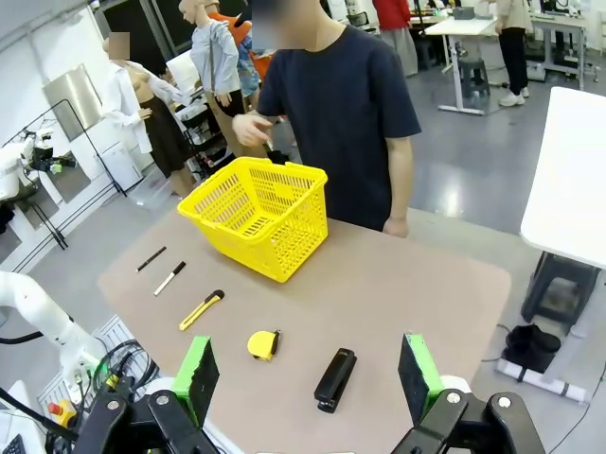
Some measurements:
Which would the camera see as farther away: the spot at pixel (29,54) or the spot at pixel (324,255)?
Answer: spot at pixel (29,54)
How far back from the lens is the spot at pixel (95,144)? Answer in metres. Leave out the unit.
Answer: 3.62
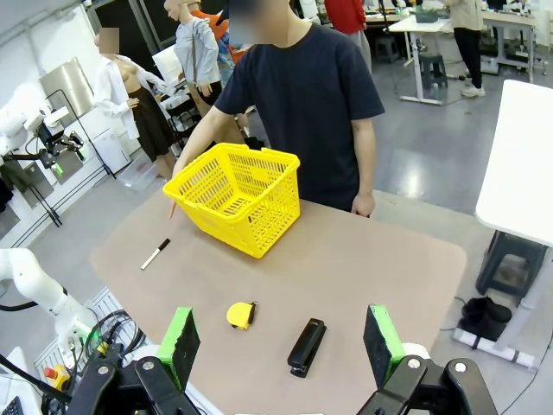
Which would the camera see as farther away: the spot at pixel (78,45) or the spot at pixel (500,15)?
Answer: spot at pixel (78,45)
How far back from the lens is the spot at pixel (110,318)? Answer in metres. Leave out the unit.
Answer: 1.09
